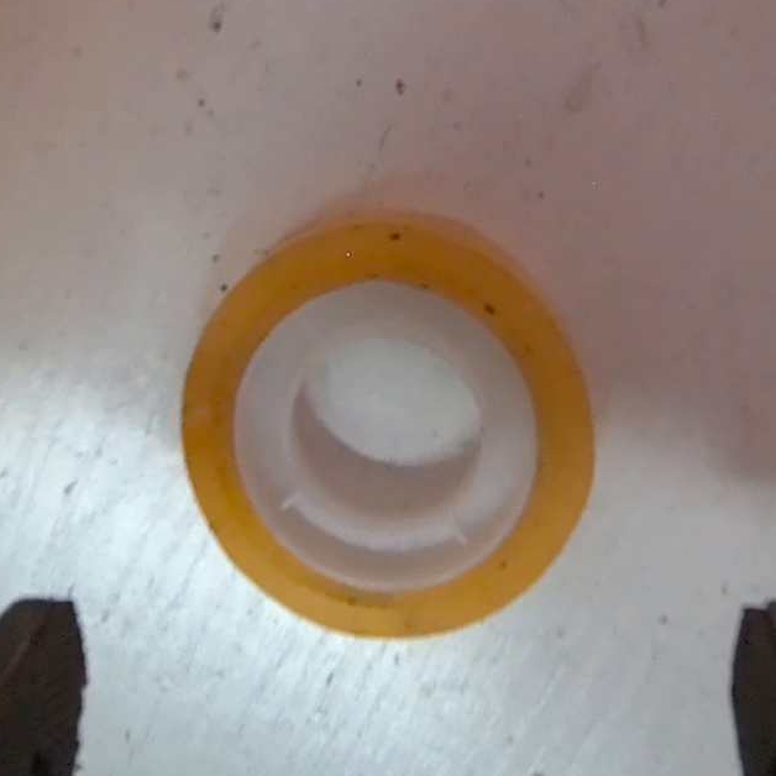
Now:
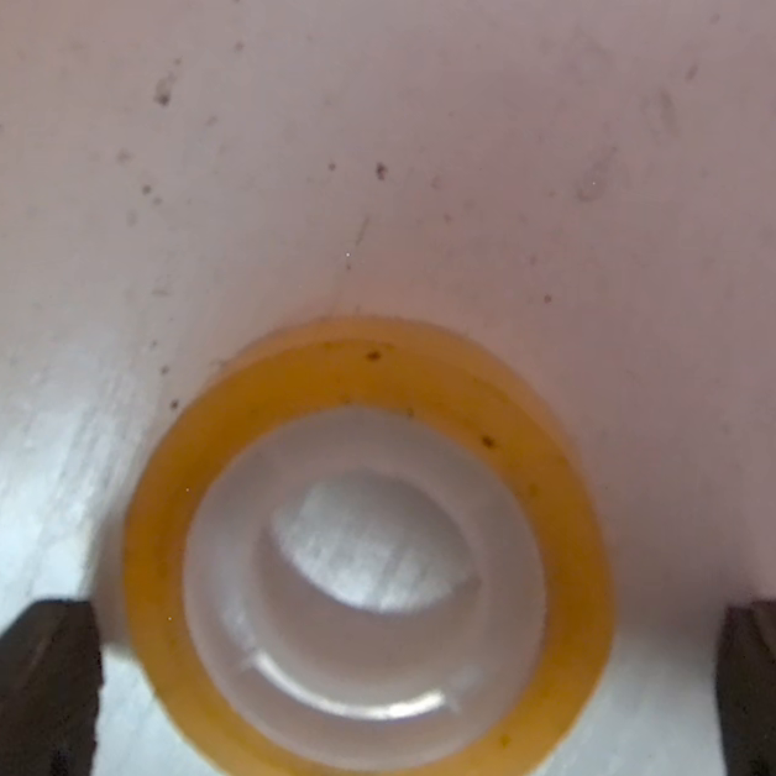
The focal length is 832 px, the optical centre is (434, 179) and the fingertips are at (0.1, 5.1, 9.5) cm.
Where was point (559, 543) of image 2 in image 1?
[549, 399]
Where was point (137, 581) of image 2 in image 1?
[194, 433]
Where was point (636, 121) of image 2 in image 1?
[616, 42]
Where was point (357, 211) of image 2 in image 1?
[380, 120]
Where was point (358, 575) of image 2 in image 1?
[380, 428]
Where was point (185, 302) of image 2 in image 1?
[233, 199]
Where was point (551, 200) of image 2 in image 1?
[544, 110]
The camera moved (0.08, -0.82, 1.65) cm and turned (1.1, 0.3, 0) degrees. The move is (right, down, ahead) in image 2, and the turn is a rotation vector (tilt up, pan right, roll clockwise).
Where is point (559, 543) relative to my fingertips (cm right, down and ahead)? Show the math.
Match in image 1: (549, 399)
Lens distortion: small
Corrected for the turn = (549, 399) rotated by (-1.1, -0.3, 0) degrees = (545, 416)
Disparity in y = 416 − 543 = -127 px
Pixels from centre = 416 − 179 = 237 px
Depth = (focal length × move down − pixels from centre × move ahead) ÷ disparity = (832 × (-0.82) − 237 × 1.65) ÷ (-127) = (-682.24 − 391.05) ÷ (-127) = -1073.29 ÷ (-127) = 8.5 cm
Right of the camera ≈ 1.3 cm
Down from the camera ≈ 3.4 cm
From the fingertips = (right, down, depth) − fingertips = (1.3, 3.4, 8.5) − (0.1, 5.1, 9.5) = (1.2, -1.7, -1.0) cm
Between the fingers? no
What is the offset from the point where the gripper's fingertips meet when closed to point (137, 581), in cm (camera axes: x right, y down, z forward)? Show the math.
Match in image 1: (194, 433)
Lens distortion: small
Corrected for the turn = (194, 433) rotated by (-1.1, -0.3, 0) degrees = (188, 451)
Disparity in y = 451 − 581 = -130 px
Pixels from centre = 451 − 179 = 272 px
Depth = (focal length × move down − pixels from centre × move ahead) ÷ disparity = (832 × (-0.82) − 272 × 1.65) ÷ (-130) = (-682.24 − 448.8) ÷ (-130) = -1131.04 ÷ (-130) = 8.7 cm
Right of the camera ≈ -3.1 cm
Down from the camera ≈ 3.9 cm
From the fingertips = (right, down, depth) − fingertips = (-3.1, 3.9, 8.7) − (0.1, 5.1, 9.5) = (-3.2, -1.2, -0.8) cm
Between the fingers? maybe
